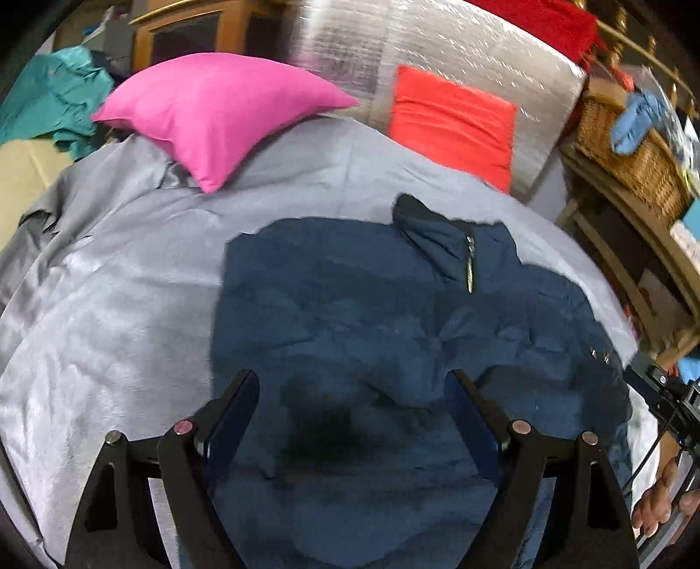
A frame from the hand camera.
Measured from the camera, the closer of the dark blue jacket @ (393, 314) and the spot at pixel (374, 85) is the dark blue jacket @ (393, 314).
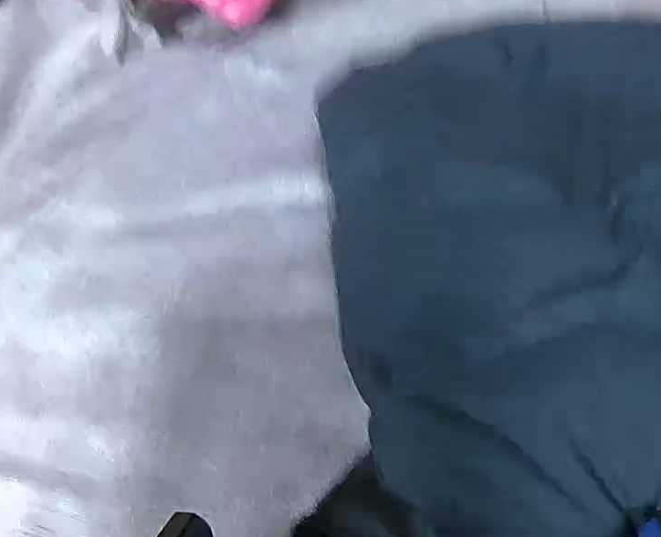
Measured from the camera, the closer of the grey fabric-covered bed @ (74, 322) and the spot at pixel (632, 268) is the spot at pixel (632, 268).
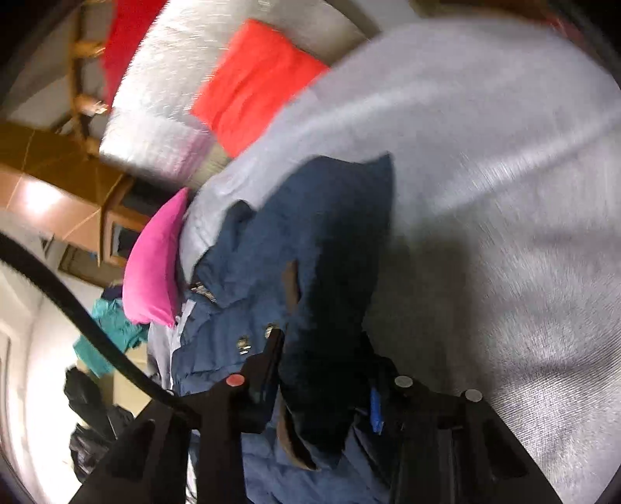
Measured from the camera, the closer of the pink pillow @ (155, 263) and the spot at pixel (204, 440) is the spot at pixel (204, 440).
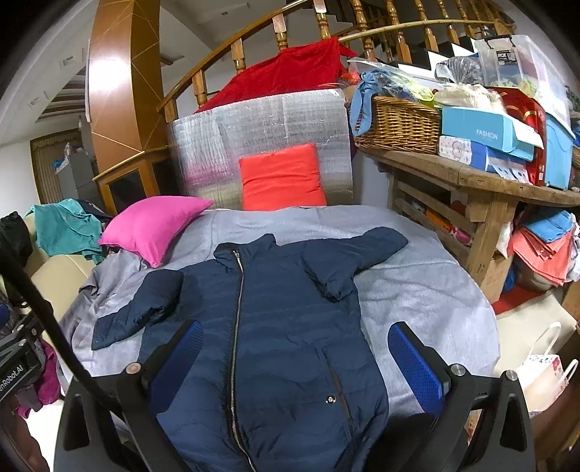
Measured from the camera, the closer of the grey sheet @ (428, 291) and the wicker basket @ (402, 125) is the grey sheet.
